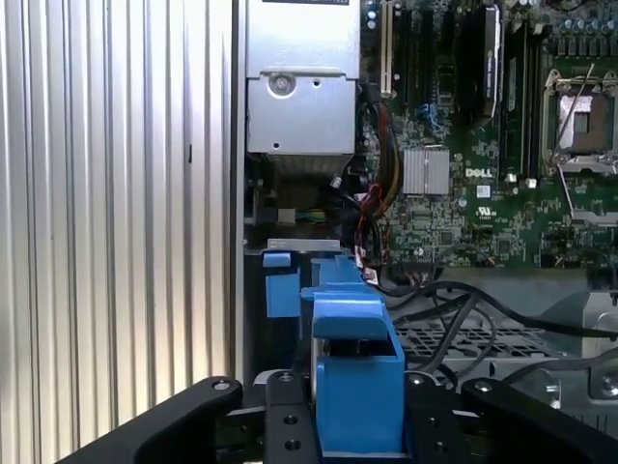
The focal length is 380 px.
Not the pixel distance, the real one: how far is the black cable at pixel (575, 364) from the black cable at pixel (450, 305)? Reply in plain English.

12.4 centimeters or so.

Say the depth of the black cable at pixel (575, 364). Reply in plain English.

Its depth is about 27.1 centimeters.

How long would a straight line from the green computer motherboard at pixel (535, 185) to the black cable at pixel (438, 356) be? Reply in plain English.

Somewhere around 24.1 centimeters.

